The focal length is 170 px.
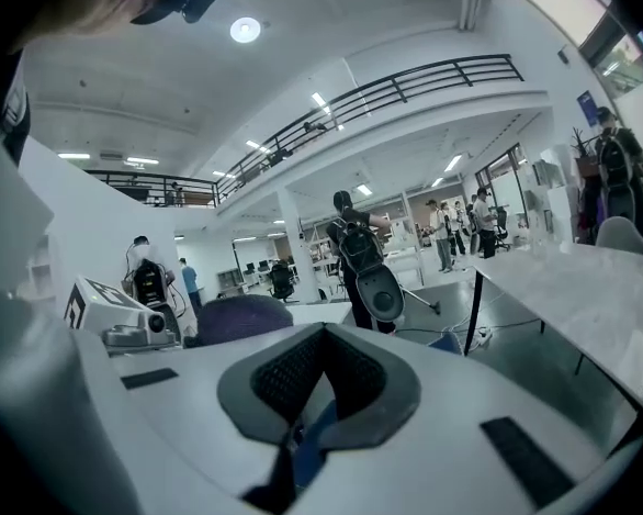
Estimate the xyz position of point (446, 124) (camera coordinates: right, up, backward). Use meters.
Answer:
(1.886, 1.991, -1.683)

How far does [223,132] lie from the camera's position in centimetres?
365.0

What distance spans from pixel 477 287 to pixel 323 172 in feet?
9.548

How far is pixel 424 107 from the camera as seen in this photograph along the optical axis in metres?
1.608

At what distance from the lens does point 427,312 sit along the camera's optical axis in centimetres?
169.7

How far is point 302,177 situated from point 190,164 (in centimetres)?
506.1

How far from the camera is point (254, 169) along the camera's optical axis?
12.233 feet

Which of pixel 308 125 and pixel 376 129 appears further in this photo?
pixel 308 125

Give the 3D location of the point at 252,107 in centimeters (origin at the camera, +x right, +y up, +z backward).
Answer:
(-178.5, 373.9, -308.7)

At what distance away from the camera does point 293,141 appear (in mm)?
2913

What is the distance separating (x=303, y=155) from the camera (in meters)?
2.627

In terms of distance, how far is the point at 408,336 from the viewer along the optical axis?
56.47 inches

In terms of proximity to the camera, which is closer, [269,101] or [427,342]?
[427,342]

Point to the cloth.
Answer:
(241, 316)

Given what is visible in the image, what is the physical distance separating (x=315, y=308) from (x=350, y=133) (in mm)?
2607

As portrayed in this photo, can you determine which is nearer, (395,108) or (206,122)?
(395,108)

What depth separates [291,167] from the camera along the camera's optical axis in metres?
2.837

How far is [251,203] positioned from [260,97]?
2.715m
